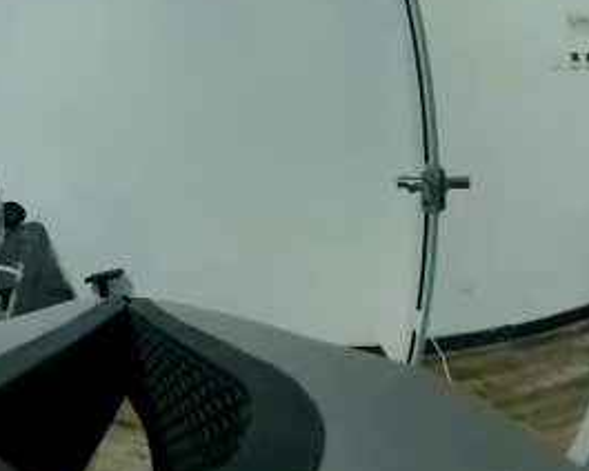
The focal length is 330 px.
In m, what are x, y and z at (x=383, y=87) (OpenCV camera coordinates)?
(0.391, -0.565, 1.369)

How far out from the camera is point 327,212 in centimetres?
146.4

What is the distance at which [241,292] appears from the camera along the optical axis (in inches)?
59.44

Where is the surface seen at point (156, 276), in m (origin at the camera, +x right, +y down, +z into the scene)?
(-0.586, 0.204, 1.445)

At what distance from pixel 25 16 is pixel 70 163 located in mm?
834

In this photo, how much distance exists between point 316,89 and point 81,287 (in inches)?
54.83

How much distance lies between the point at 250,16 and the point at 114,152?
845 millimetres

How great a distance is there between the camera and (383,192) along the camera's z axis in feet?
4.805

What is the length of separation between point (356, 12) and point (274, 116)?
1.858 feet

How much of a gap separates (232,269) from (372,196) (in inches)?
25.38

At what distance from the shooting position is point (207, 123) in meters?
1.317

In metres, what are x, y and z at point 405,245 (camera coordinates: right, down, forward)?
(0.454, 0.049, 1.514)

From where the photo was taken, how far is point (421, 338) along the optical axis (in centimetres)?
141.3

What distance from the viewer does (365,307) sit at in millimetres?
1594

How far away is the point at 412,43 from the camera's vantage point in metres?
1.176

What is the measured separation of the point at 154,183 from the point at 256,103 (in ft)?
1.815

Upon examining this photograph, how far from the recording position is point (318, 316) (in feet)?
5.177

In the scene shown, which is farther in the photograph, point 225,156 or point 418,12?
point 225,156

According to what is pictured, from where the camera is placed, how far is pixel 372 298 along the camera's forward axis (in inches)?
62.32
